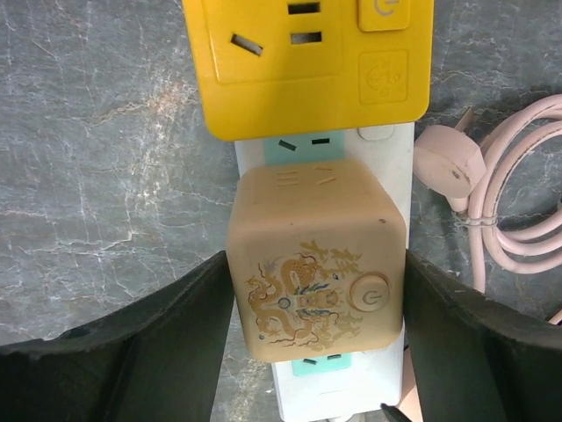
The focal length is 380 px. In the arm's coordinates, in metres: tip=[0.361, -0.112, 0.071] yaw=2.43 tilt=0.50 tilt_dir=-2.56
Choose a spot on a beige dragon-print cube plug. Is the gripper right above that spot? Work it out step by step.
Beige dragon-print cube plug: pixel (318, 233)
Going straight down, the gripper lands at: (315, 259)
Offset right in the picture ≈ -0.002 m
Offset up in the picture ≈ 0.026 m
Picture right, in the arm's axes = (cos(yaw), sin(yaw)) = (cos(2.43), sin(2.43)) = (-0.757, 0.653)
Picture up, in the arm's axes = (-sin(yaw), cos(yaw)) = (-0.653, -0.757)
Move = offset right · picture right + offset up · picture up = -0.002 · (-0.757, 0.653) + 0.026 · (-0.653, -0.757) = (-0.015, -0.021) m
New position = tip + move = (0.361, -0.112) + (-0.015, -0.021) = (0.346, -0.133) m
Distance to move = √((-0.015)² + (-0.021)²) = 0.026 m
Lined up (within 0.02 m)? 0.026 ≥ 0.02, so no
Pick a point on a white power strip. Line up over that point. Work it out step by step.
White power strip: pixel (346, 391)
Going straight down, the gripper lands at: (315, 259)
Offset right in the picture ≈ 0.023 m
Offset up in the picture ≈ -0.115 m
Picture right, in the arm's axes = (cos(yaw), sin(yaw)) = (cos(2.43), sin(2.43)) = (-0.757, 0.653)
Picture up, in the arm's axes = (-sin(yaw), cos(yaw)) = (-0.653, -0.757)
Move = offset right · picture right + offset up · picture up = 0.023 · (-0.757, 0.653) + (-0.115) · (-0.653, -0.757) = (0.058, 0.102) m
New position = tip + move = (0.361, -0.112) + (0.058, 0.102) = (0.419, -0.010) m
Distance to move = √(0.058² + 0.102²) = 0.117 m
Lined up before the move (within 0.02 m)? 0.117 ≥ 0.02, so no
